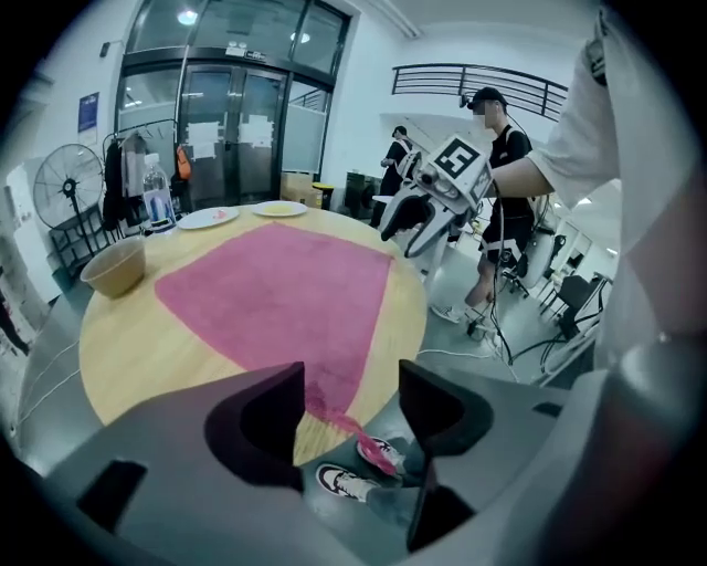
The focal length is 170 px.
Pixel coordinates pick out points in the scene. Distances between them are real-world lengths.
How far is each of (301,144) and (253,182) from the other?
1.18 metres

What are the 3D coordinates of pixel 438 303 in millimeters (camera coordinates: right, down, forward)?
(824, 210, 1473)

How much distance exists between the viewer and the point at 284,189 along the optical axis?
2.58 metres

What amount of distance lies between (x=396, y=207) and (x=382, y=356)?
23.0 cm

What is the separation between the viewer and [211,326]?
0.427 feet

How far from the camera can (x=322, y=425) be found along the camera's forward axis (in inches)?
3.59

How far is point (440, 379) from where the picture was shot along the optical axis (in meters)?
0.07

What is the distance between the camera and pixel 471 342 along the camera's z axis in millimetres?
1170

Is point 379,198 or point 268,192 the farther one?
point 268,192

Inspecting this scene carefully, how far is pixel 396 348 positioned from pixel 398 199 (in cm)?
23.6

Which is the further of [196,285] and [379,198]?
[379,198]

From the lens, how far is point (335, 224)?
398 mm

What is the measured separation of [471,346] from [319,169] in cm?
389.0

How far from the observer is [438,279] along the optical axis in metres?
1.84

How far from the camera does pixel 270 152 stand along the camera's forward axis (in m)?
2.28

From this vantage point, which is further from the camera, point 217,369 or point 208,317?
point 208,317

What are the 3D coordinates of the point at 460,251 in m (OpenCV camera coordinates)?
(2.079, -0.575, 2.831)

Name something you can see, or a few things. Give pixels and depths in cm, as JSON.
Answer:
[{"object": "towel", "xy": [276, 289], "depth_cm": 18.8}]
